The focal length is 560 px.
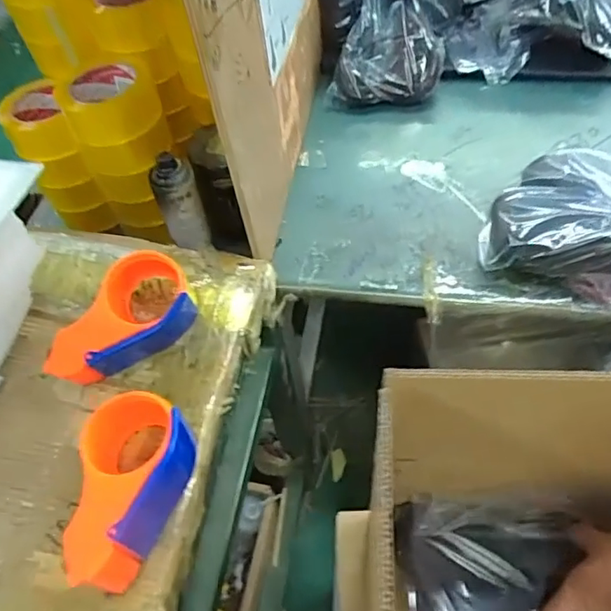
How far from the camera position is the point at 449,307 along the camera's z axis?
0.688 meters

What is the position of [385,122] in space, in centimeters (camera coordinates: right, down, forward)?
(13.1, -29.8, 90.7)

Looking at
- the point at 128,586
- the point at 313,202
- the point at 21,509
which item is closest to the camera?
the point at 128,586

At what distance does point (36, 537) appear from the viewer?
19.42 inches

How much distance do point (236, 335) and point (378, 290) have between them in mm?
218

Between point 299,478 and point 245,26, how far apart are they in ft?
2.890

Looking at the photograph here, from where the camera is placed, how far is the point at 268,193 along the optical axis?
0.718 meters

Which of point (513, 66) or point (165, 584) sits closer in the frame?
point (165, 584)

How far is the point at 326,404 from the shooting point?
1406mm

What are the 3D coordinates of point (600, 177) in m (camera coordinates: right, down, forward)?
(0.357, -0.155, 0.674)

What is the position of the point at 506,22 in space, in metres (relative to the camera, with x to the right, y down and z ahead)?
(0.339, -0.477, 0.940)

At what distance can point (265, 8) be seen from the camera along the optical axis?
2.058 ft

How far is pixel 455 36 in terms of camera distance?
965 millimetres

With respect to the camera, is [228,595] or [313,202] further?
[228,595]

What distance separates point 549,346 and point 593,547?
28.3cm

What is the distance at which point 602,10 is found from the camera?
2.914 feet

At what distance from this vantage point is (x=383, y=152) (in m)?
0.862

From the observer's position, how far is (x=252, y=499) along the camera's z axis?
3.587 ft

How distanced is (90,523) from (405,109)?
76.0cm

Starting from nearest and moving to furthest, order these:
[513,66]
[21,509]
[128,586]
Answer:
[128,586] → [21,509] → [513,66]

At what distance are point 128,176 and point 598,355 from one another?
0.626 meters

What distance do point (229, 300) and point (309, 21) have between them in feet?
1.529

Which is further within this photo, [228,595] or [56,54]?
[228,595]
